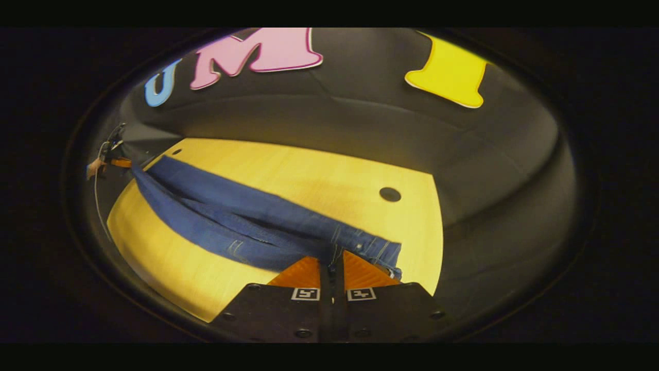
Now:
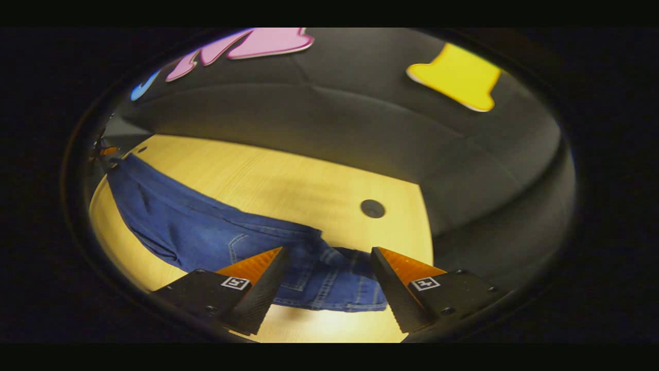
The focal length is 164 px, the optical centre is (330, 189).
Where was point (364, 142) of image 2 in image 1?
[380, 140]
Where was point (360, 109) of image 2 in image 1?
[372, 113]
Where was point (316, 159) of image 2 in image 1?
[341, 156]
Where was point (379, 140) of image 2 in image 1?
[391, 138]
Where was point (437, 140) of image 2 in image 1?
[441, 134]
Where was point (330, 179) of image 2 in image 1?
[353, 172]
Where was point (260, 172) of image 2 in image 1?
[294, 168]
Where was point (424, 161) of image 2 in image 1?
[433, 153]
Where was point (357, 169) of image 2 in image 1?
[376, 163]
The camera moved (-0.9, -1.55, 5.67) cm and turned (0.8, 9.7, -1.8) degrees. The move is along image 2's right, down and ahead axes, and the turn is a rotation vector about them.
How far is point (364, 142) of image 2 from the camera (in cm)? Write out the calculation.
Match in image 1: (380, 140)
Lens distortion: too large to triangulate
Estimated depth ≈ 27.6 cm
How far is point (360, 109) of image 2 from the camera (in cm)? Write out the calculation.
Match in image 1: (372, 113)
Lens distortion: too large to triangulate
Estimated depth ≈ 21.7 cm
